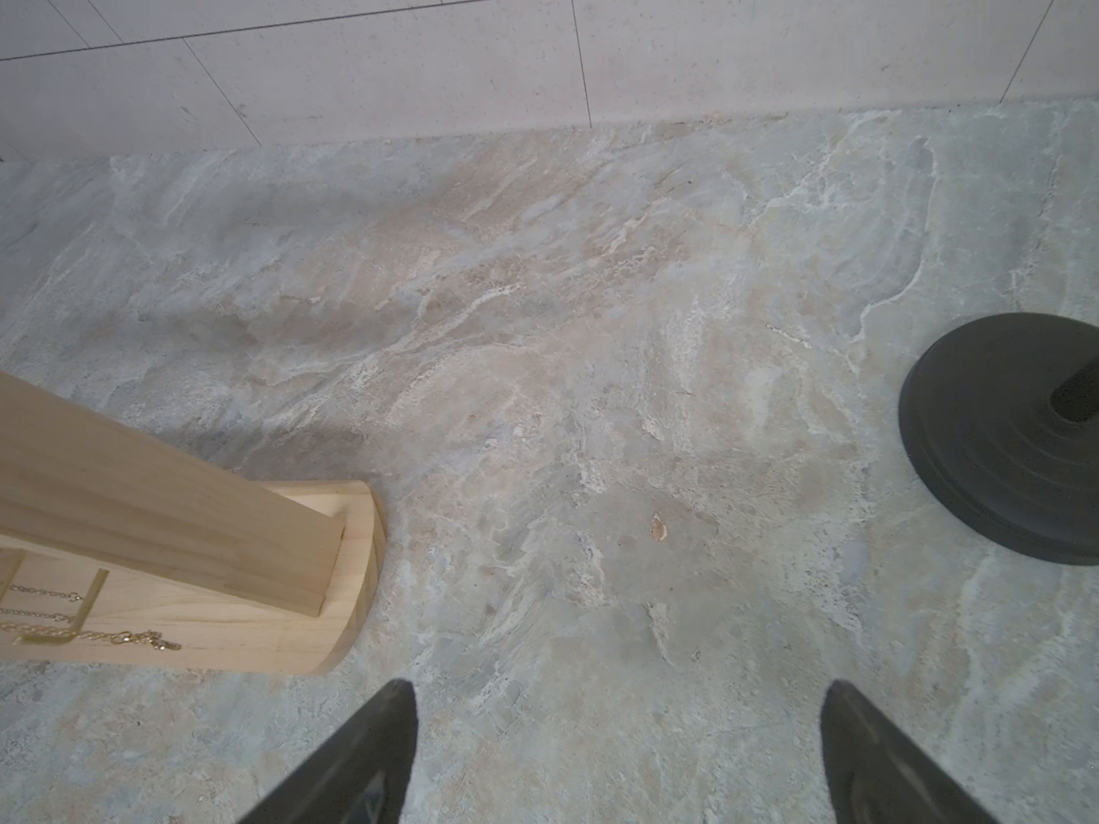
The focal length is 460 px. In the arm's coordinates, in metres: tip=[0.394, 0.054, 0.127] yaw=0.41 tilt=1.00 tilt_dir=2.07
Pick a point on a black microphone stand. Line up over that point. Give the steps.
Black microphone stand: at (1052, 441)
Going straight down, the gripper lands at: (655, 715)
Offset right in the picture ≈ 0.173 m
Offset up in the picture ≈ 0.094 m
Picture right, in the arm's axes = (cos(yaw), sin(yaw)) = (cos(0.41), sin(0.41)) = (0.917, 0.399)
Picture up, in the arm's axes = (-sin(yaw), cos(yaw)) = (-0.399, 0.917)
Move = offset right · picture right + offset up · picture up = 0.173 · (0.917, 0.399) + 0.094 · (-0.399, 0.917) = (0.121, 0.155) m
Goal = tip + move = (0.394, 0.054) + (0.121, 0.155) = (0.515, 0.209) m
Length of the move = √(0.121² + 0.155²) = 0.197 m
Lined up to begin with (within 0.02 m)? 0.197 ≥ 0.02, so no
